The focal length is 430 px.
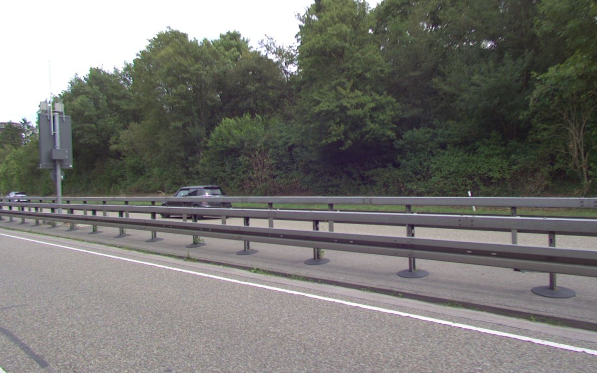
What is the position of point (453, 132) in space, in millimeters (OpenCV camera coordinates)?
(8730, -2927, 24223)

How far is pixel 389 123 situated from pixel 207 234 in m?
17.4

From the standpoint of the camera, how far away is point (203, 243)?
1093 cm

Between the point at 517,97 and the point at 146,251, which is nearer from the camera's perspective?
the point at 146,251

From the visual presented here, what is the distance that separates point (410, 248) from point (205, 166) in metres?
36.6

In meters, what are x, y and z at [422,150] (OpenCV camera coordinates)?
(7.29, -2.03, 25.28)

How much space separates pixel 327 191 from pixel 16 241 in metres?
19.5

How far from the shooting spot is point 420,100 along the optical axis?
2793 cm

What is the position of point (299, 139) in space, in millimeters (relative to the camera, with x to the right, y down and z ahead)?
(97, -3589, 33958)

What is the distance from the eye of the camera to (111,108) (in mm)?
59698

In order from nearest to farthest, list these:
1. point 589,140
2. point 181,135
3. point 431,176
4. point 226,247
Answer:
point 226,247 → point 589,140 → point 431,176 → point 181,135

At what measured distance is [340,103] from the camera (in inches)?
993

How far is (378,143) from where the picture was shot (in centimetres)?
2746

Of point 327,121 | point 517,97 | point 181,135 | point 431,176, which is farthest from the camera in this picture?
point 181,135

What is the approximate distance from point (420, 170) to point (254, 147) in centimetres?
1429

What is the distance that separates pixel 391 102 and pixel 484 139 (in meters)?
5.50

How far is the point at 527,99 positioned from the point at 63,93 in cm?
5500

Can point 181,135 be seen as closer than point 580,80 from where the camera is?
No

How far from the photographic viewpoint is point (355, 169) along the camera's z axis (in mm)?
29265

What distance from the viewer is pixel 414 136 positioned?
82.0ft

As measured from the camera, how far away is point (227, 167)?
3692 cm

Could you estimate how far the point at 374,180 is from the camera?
29.0 meters

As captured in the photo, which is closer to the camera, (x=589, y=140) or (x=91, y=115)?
(x=589, y=140)
